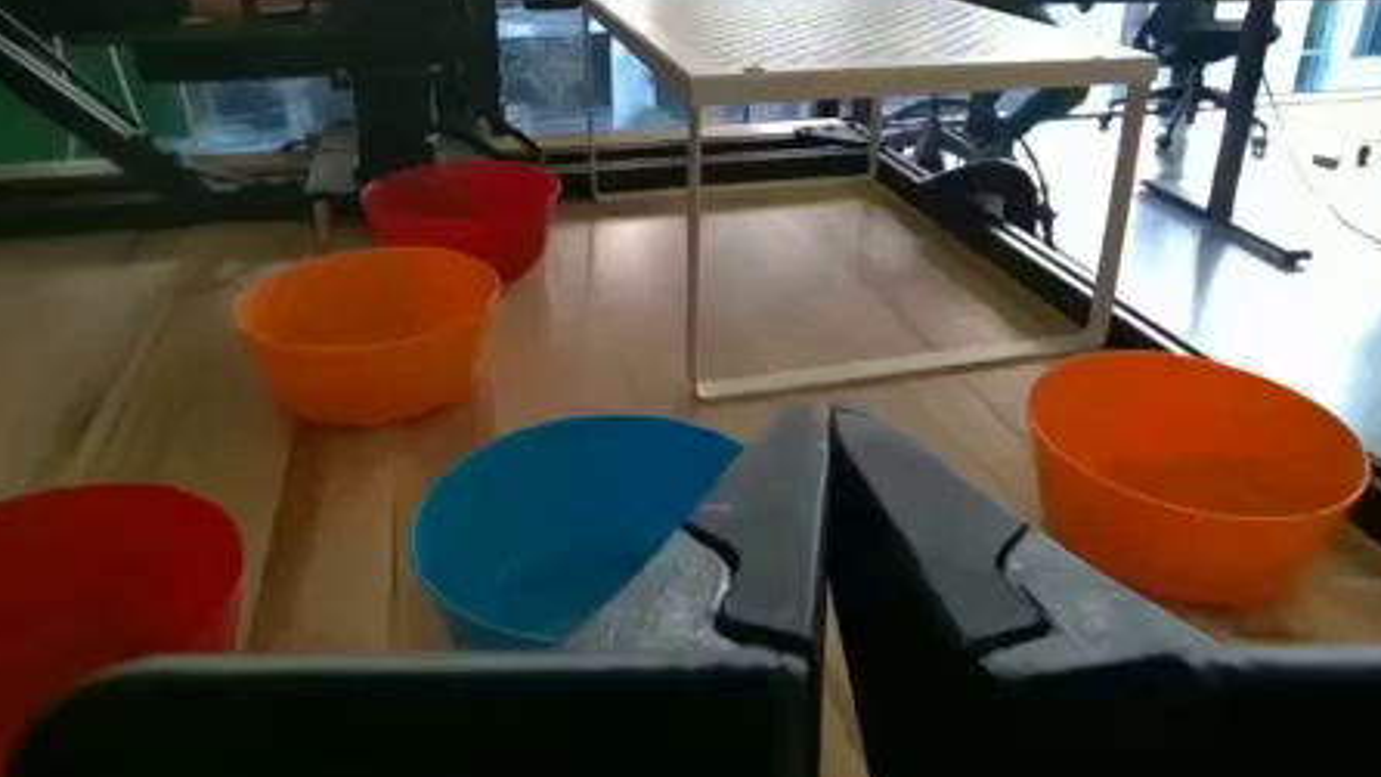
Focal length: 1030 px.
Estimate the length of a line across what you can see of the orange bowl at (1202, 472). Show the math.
Physical size ~ 10.8 cm
Opposite edges: (1033, 428), (1335, 529)
Size in pixels = sqrt((1335 - 1033)**2 + (529 - 428)**2) = 318 px
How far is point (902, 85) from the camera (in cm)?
44.8
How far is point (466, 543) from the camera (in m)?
0.341
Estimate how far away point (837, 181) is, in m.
0.806
